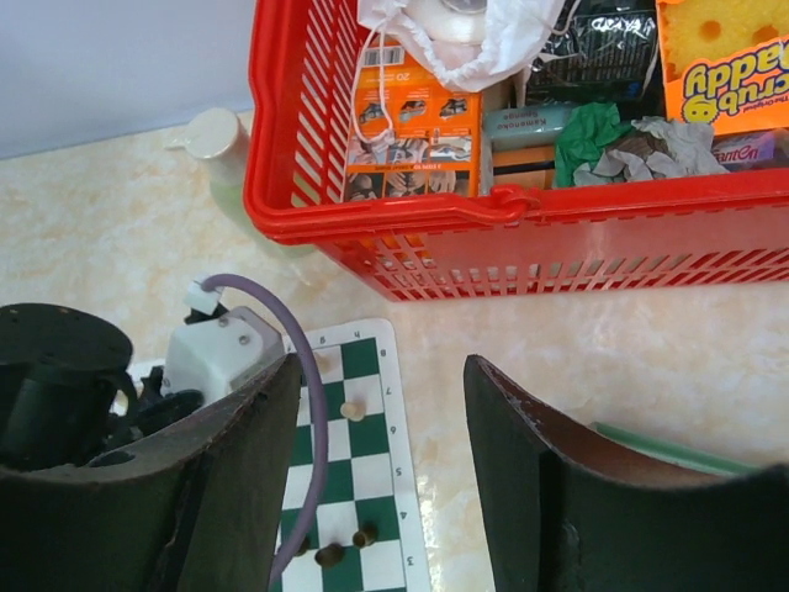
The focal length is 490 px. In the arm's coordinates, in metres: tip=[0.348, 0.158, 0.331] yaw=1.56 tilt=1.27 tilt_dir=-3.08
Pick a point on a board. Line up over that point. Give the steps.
Board: pixel (371, 486)
Spot straight below the gripper: (463, 451)
Gap right in the image ≈ -0.084 m
Gap up in the image ≈ -0.030 m
Image right, in the arm's axes = (cos(yaw), sin(yaw)) = (cos(1.56), sin(1.56)) = (0.011, 1.000)
Image up, in the arm's axes = (-sin(yaw), cos(yaw)) = (-1.000, 0.011)
Move = gap right * image right + gap up * image up = -0.084 * (0.011, 1.000) + (-0.030) * (-1.000, 0.011) = (0.029, -0.084) m
Goal = tip + move = (0.348, 0.158) + (0.029, -0.084) = (0.377, 0.074) m
Distance to move = sqrt(0.029^2 + (-0.084)^2) = 0.089 m
Lined up to begin with (within 0.02 m)? 0.089 >= 0.02, so no
